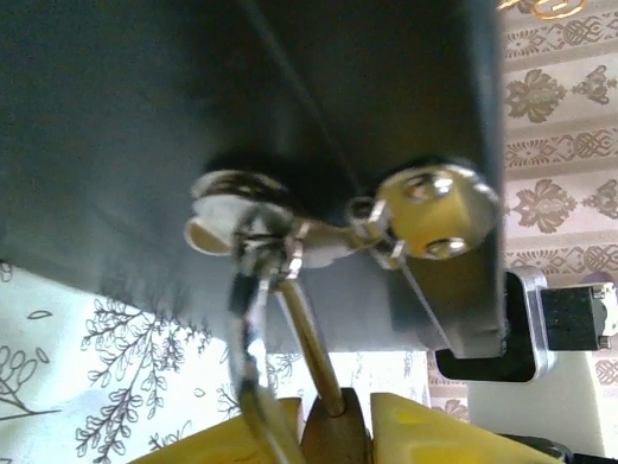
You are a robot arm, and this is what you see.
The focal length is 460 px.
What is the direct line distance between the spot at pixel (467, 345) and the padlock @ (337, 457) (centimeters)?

My estimate is 7.2 centimeters.

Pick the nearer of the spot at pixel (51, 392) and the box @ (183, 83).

The box @ (183, 83), by the look of it.

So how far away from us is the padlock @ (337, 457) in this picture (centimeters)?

The padlock @ (337, 457) sits about 7.6 centimeters away.

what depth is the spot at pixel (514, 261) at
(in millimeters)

I'd say 587 millimeters.

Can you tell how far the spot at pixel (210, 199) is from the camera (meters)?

The spot at pixel (210, 199) sits about 0.060 meters away.

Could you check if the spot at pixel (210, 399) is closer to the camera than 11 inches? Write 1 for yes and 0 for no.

1

